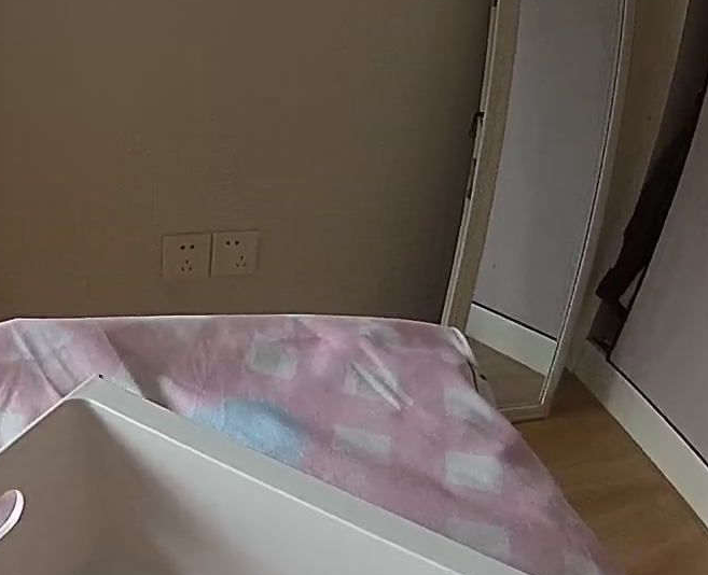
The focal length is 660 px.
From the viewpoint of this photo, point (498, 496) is 368 millimeters away.
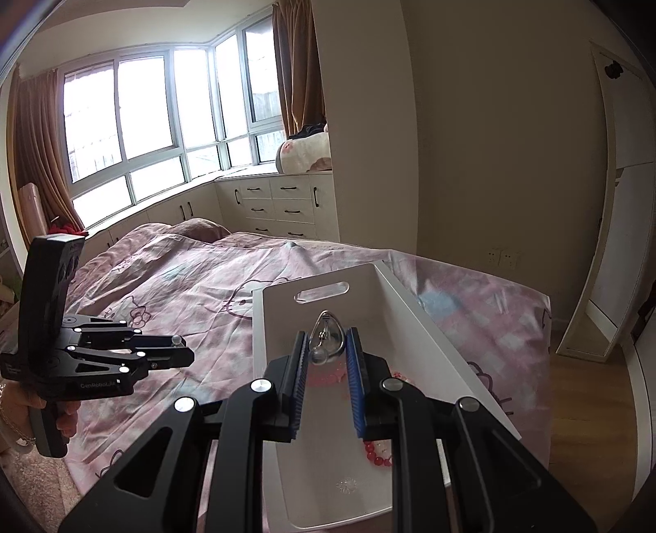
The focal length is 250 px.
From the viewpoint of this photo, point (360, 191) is 1024 millimeters away.
